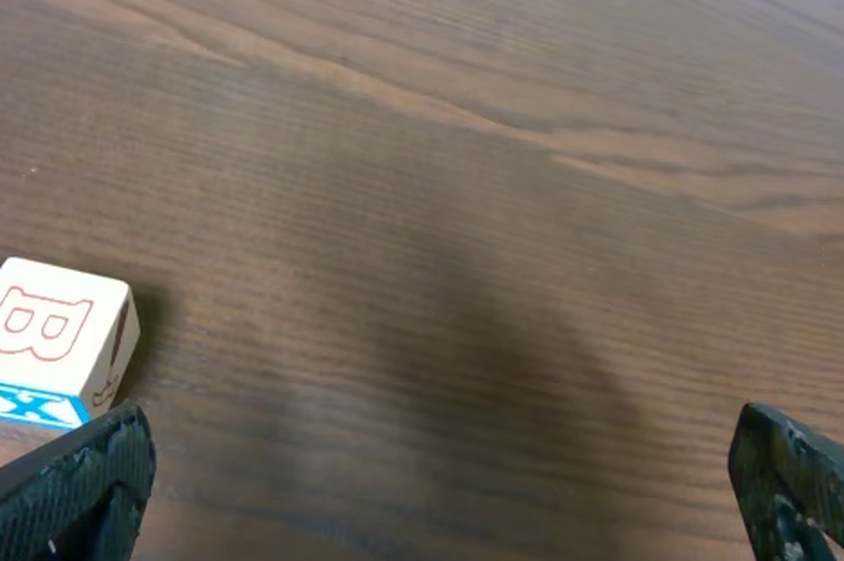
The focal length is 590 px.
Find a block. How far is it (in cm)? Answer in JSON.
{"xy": [38, 355], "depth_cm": 13.3}
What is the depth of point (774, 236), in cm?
28.0
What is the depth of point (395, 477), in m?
0.168
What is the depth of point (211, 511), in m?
0.151
